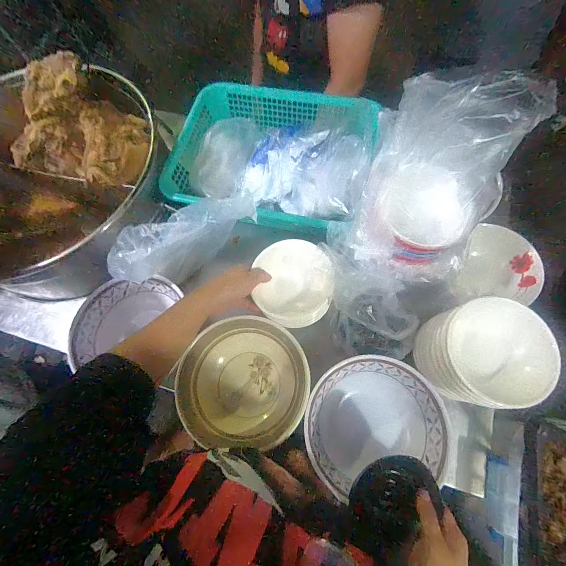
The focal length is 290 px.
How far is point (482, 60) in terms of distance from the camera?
27.3 cm

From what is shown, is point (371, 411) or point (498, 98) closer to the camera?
point (498, 98)

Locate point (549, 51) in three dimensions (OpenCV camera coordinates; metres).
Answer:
(0.241, -0.209, 0.255)

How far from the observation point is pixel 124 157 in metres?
0.508

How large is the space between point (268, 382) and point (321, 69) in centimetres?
75.7

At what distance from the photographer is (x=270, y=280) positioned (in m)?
0.463

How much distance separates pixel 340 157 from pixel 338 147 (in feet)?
0.057

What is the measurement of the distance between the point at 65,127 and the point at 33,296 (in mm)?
322

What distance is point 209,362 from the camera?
1.552 ft

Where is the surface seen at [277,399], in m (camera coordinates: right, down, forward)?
(-0.009, 0.190, 0.461)

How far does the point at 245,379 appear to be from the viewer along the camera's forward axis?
0.480m

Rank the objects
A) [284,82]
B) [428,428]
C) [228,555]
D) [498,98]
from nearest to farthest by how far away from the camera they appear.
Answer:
1. [228,555]
2. [498,98]
3. [428,428]
4. [284,82]

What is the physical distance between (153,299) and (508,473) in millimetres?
601

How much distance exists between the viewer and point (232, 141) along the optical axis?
59.6 centimetres

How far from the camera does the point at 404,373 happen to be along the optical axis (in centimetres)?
42.3

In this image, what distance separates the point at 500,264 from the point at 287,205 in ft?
1.256

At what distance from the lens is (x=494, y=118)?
29.8 cm

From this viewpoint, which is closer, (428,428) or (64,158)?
(428,428)

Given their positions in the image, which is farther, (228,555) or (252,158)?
(252,158)

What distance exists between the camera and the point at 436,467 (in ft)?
1.244

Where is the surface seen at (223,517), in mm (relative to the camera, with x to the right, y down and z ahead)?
(-43, 170, 204)

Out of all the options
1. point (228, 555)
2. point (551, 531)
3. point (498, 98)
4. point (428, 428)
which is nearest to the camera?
point (228, 555)

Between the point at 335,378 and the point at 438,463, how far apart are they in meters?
0.175
